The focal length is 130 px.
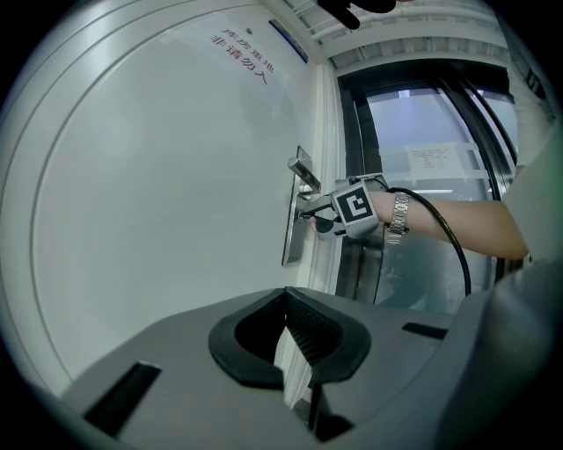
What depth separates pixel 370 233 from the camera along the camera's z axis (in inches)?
6.90

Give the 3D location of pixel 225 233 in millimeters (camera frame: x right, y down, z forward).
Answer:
(-91, 15, 202)

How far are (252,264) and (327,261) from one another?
26.1 centimetres

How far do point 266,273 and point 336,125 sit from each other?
631mm

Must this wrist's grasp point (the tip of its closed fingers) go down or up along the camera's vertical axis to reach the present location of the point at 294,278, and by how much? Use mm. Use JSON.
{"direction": "down", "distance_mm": 94}

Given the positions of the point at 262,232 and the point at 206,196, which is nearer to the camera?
the point at 206,196

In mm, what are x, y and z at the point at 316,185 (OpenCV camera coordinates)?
(77, -88, 294)

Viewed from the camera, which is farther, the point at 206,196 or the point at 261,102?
the point at 261,102

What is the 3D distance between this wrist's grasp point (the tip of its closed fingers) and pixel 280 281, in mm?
211

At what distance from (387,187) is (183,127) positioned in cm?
35.9

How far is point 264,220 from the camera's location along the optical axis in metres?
0.27

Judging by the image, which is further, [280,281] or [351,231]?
[280,281]

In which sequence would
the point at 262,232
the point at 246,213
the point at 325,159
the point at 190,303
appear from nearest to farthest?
the point at 190,303, the point at 246,213, the point at 262,232, the point at 325,159

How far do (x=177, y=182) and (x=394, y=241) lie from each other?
0.81 meters

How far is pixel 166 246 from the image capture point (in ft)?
0.44

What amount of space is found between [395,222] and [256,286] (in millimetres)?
264

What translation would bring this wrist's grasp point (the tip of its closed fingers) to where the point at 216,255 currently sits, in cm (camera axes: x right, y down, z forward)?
(-10.9, -0.5, 8.0)

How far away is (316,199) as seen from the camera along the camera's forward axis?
0.38 metres

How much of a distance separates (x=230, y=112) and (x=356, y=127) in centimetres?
82.9

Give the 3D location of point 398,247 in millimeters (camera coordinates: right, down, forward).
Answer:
(573, 117, 527)

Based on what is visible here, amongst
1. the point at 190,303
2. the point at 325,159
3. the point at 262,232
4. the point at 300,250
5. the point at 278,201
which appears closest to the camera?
the point at 190,303

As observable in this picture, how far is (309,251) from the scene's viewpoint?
36.4cm

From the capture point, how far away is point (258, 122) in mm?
238

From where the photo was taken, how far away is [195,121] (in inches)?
5.81

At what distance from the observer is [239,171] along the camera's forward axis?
0.710 feet

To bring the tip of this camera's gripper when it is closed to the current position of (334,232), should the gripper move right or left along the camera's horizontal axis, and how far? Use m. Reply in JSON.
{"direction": "right", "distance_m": 0.080}

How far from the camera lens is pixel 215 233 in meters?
0.19
